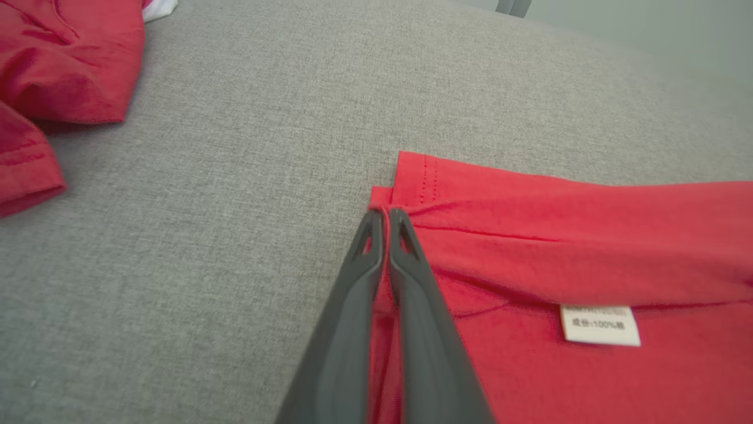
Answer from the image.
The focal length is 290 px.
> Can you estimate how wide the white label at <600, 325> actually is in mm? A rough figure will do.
14 mm
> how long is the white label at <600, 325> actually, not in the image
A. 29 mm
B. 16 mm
A
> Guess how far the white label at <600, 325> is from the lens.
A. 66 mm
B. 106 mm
B
